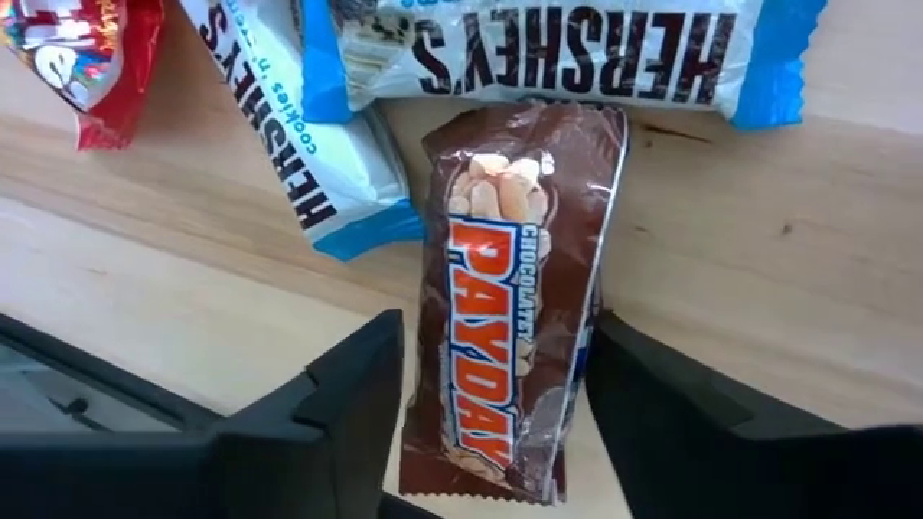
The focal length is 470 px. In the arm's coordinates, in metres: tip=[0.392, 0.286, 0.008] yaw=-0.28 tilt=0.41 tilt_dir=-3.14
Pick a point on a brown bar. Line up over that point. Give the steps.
Brown bar: pixel (504, 302)
Going straight down, the gripper lands at: (503, 335)
Error right in the image: about 0.004 m
Error up in the image: about 0.019 m
Image right, in the arm's axes = (cos(yaw), sin(yaw)) = (cos(-0.28), sin(-0.28)) = (0.961, -0.276)
Image up, in the arm's axes = (-sin(yaw), cos(yaw)) = (0.276, 0.961)
Move = error right * image right + error up * image up = 0.004 * (0.961, -0.276) + 0.019 * (0.276, 0.961) = (0.009, 0.017) m
New position = tip + move = (0.392, 0.286) + (0.009, 0.017) = (0.401, 0.303) m
Length of the move = sqrt(0.009^2 + 0.017^2) = 0.019 m
Already lined up (within 0.02 m)? 0.019 < 0.02, so yes
